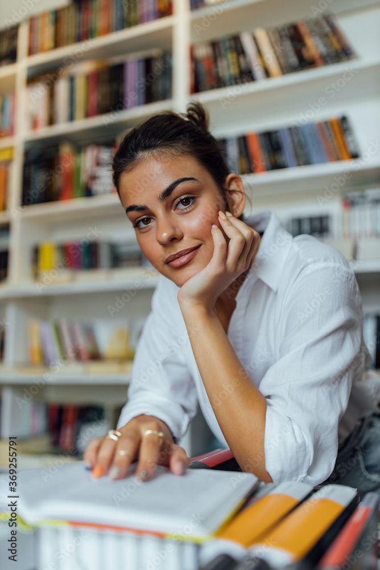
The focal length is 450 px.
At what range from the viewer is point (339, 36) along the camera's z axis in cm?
168

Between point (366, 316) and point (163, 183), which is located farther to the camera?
point (366, 316)

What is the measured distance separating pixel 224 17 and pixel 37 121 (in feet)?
3.41

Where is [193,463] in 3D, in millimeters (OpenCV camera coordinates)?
(6, 248, 620)

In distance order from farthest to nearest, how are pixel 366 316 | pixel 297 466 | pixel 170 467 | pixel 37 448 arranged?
pixel 37 448 → pixel 366 316 → pixel 297 466 → pixel 170 467

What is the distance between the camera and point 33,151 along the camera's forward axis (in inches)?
90.1

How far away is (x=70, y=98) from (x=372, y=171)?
147 centimetres

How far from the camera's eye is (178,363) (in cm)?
107

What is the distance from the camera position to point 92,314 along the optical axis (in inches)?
91.5

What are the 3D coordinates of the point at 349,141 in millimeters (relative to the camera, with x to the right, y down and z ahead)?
(598, -537, 1672)

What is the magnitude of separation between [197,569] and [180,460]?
154 mm

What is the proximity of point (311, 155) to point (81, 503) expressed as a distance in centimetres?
161

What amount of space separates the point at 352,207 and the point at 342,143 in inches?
9.6

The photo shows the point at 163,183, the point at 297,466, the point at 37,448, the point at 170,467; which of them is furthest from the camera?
the point at 37,448

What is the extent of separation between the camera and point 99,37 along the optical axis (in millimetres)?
2121

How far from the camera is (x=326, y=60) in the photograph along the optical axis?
5.57ft

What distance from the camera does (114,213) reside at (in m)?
2.26

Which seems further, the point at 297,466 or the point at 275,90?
the point at 275,90

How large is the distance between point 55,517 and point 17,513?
43 millimetres

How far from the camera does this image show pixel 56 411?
2148mm

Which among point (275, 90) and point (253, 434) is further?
point (275, 90)

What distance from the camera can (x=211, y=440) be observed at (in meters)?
1.94

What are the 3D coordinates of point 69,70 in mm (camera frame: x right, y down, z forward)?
(-611, -1087, 2268)
